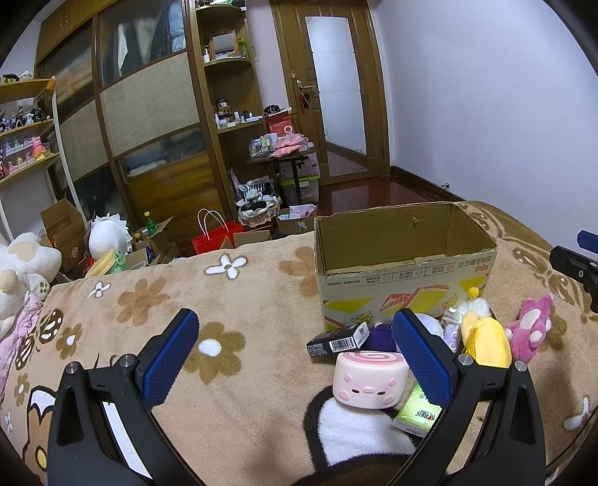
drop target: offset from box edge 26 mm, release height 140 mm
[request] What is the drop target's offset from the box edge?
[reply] The offset from the box edge is 26 mm.
[request] Could you estimate how far point (124, 227) is from the camera? Report lengths in mm. Tell me briefly.
[reply] Point (124, 227) is at a depth of 871 mm.
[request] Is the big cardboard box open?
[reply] Yes, the big cardboard box is open at the top.
[request] Check: the green tissue pack near (417, 411) nearer than 80 mm to camera?
[reply] No
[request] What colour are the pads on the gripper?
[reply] Dark blue
[request] Would the pink pig roll toy near (368, 380) be farther from the viewpoint than the blanket near (232, 299)?
[reply] No
[request] I'd like the distance from the camera to the black box near (335, 338). Report lengths in mm. Answer in a sentence.
[reply] By my estimate, the black box near (335, 338) is 237 mm from the camera.
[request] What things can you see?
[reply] I can see a cardboard box, a pile of small toys and packs, a flowered blanket, shelves, a wardrobe and a door.
